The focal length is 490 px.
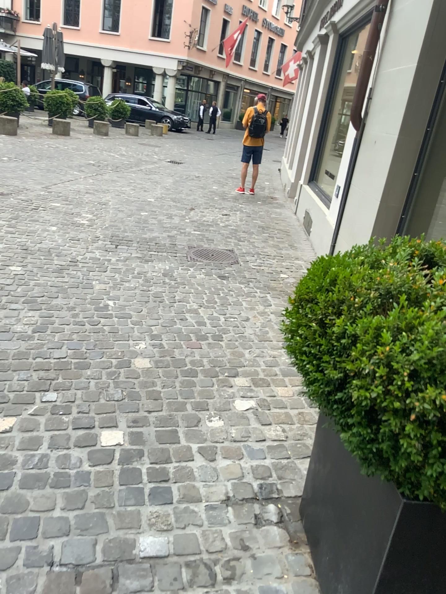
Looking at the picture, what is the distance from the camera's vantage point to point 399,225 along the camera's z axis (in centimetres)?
357

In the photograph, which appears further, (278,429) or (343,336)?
(278,429)

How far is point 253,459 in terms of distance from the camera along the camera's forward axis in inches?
80.4

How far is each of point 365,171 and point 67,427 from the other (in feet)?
10.0

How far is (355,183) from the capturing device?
13.5 feet

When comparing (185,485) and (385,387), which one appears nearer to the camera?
(385,387)

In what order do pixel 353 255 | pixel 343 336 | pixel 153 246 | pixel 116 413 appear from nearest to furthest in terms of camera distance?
pixel 343 336 → pixel 353 255 → pixel 116 413 → pixel 153 246

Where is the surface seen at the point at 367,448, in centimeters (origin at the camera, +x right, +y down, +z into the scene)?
(31, 34, 107)

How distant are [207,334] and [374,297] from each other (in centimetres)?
214

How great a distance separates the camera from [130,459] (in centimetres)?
197

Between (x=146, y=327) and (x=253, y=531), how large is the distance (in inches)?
66.9

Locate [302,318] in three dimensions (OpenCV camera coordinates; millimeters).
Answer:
(216, 74, 1335)

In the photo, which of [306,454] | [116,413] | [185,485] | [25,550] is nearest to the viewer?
[25,550]

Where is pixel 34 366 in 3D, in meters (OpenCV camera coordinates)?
(-0.97, 0.39, 2.54)

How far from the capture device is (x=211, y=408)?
93.7 inches

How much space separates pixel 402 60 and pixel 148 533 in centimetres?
362

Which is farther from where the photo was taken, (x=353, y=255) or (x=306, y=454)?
(x=306, y=454)

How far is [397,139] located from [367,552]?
120 inches

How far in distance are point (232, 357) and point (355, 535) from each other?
168cm

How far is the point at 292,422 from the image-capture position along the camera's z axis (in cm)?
231

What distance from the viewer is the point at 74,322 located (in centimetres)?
309

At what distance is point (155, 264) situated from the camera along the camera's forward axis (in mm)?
4418

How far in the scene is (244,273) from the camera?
4.52 metres
